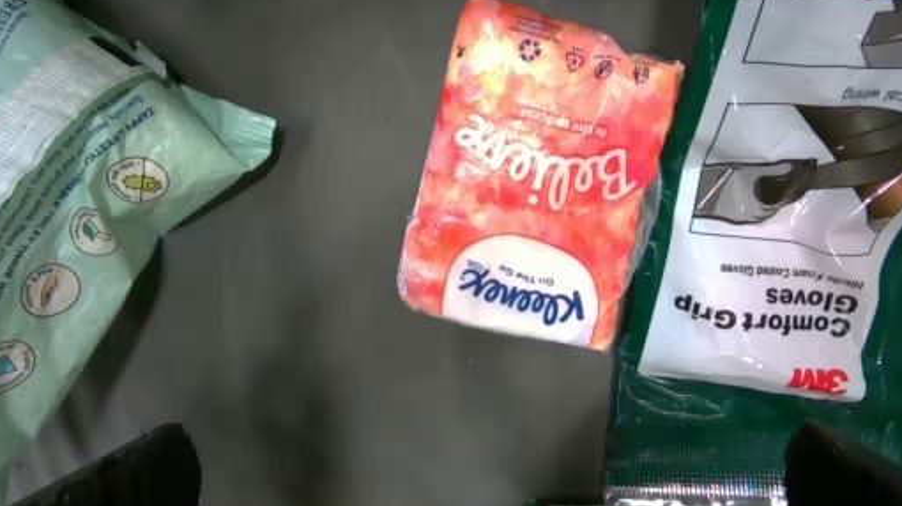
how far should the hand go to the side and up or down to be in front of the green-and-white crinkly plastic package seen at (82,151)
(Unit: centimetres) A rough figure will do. Approximately 9 centimetres left and 4 centimetres up.
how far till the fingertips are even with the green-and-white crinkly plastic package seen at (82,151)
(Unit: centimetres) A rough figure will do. That'd be 5 centimetres.
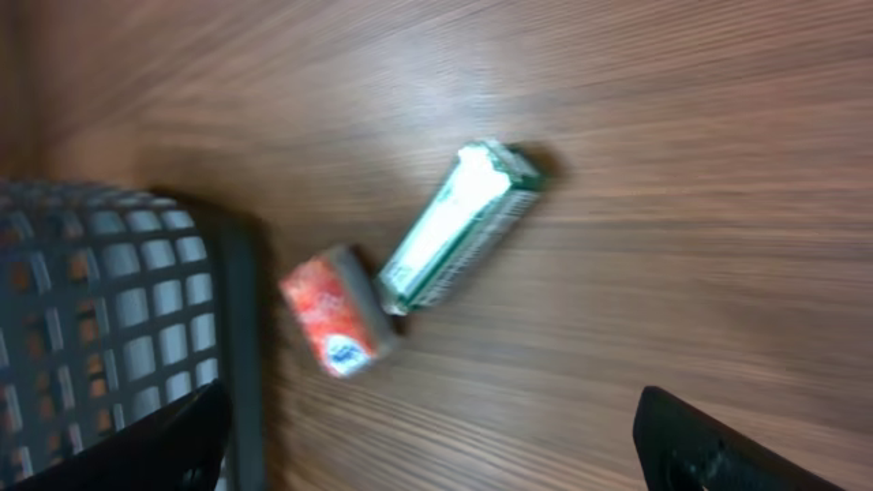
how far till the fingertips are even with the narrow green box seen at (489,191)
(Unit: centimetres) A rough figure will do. That'd be 12 centimetres.
